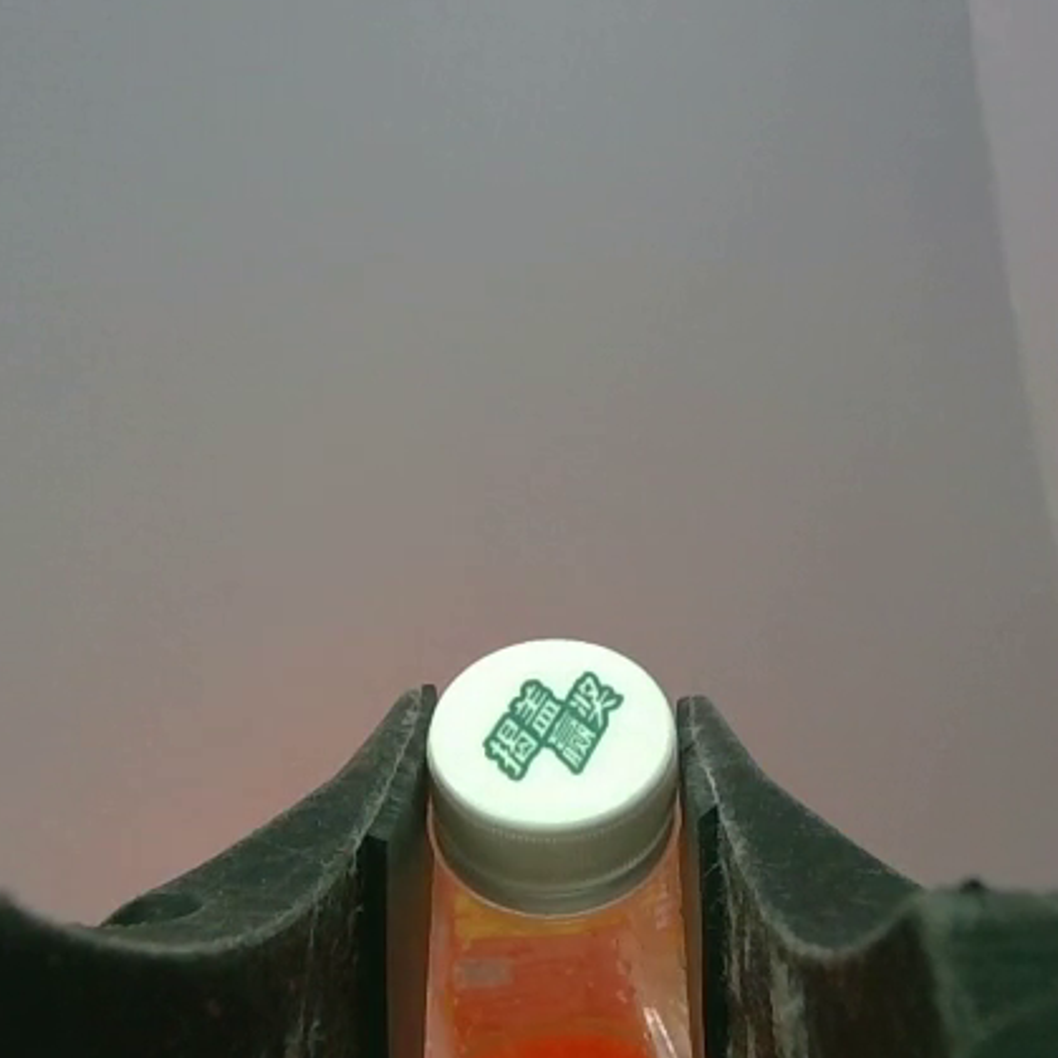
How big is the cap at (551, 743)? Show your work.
Physical span ≈ 3.3 cm
Edges: (551, 640), (551, 912)
Span in pixels = 912 − 640 = 272 px
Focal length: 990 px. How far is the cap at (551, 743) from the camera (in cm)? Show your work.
Depth = focal length × physical span / span in pixels = 990 × 3.3 / 272 = 12.0 cm
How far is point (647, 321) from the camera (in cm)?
46.2
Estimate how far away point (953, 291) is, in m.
0.510
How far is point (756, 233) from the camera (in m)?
0.468
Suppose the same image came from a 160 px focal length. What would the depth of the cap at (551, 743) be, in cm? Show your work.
Depth = focal length × physical span / span in pixels = 160 × 3.3 / 272 = 1.9 cm
